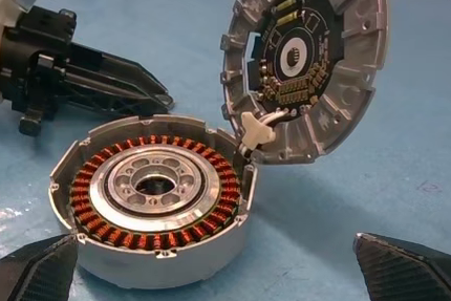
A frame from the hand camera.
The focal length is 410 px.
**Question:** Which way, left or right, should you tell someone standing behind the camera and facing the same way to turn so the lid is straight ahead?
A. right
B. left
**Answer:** A. right

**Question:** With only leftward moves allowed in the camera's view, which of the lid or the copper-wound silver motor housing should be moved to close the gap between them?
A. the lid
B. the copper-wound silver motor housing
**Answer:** A. the lid

